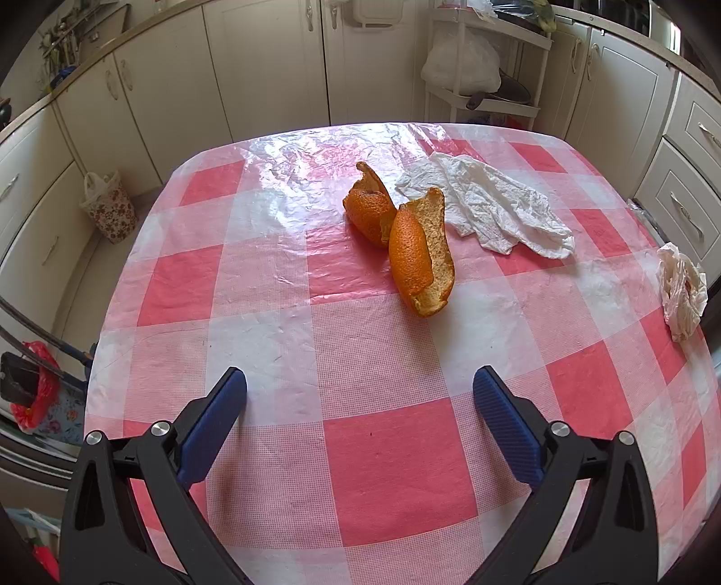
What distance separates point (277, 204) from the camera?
That's 18.6cm.
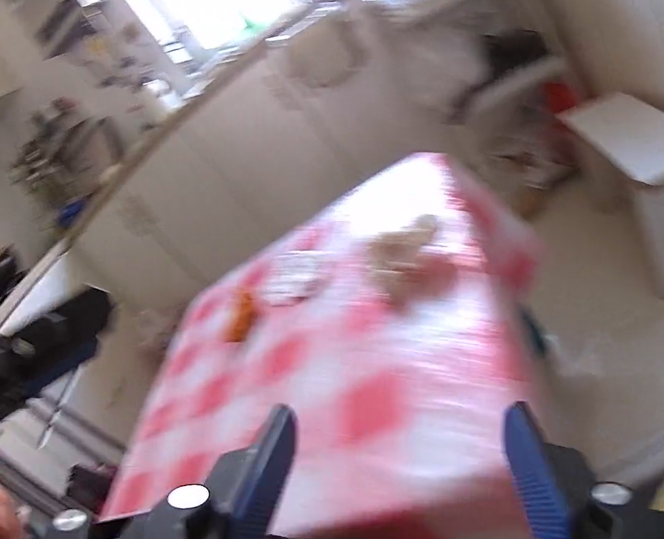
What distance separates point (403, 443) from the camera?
That's 24.5cm.
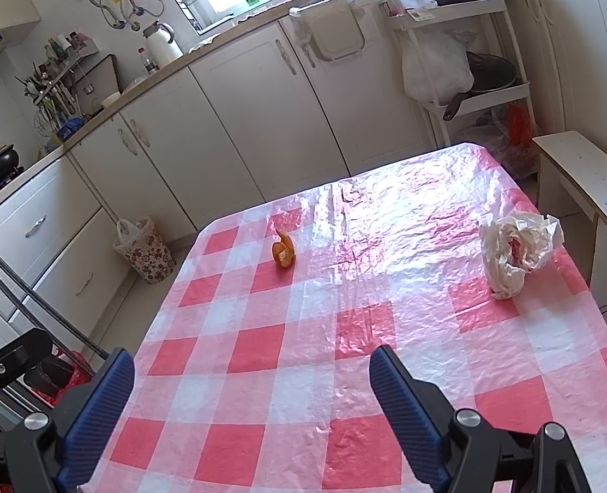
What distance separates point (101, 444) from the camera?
That's 7.2cm.
